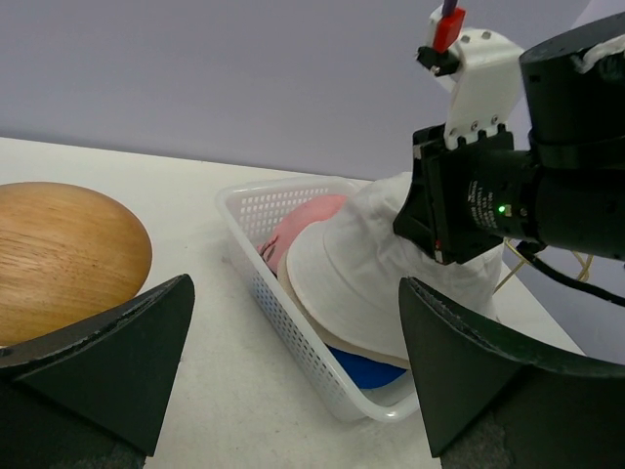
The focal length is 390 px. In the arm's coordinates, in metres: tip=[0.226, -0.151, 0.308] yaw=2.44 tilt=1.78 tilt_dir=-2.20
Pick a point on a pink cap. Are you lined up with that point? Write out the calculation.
Pink cap: pixel (319, 209)
Spot straight below the gripper: below the picture
Error right in the picture ≈ 0.078 m
Error up in the picture ≈ 0.334 m
Picture right, in the arm's axes = (cos(yaw), sin(yaw)) = (cos(2.44), sin(2.44)) = (-0.764, 0.645)
Picture up, in the arm's axes = (-sin(yaw), cos(yaw)) = (-0.645, -0.764)
Move = error right × picture right + error up × picture up = 0.078 × (-0.764, 0.645) + 0.334 × (-0.645, -0.764) = (-0.275, -0.205) m
Goal = tip + move = (0.226, -0.151) + (-0.275, -0.205) = (-0.049, -0.356) m
Distance to move = √((-0.275)² + (-0.205)²) = 0.343 m
Lined up (within 0.02 m)? 0.343 ≥ 0.02, so no
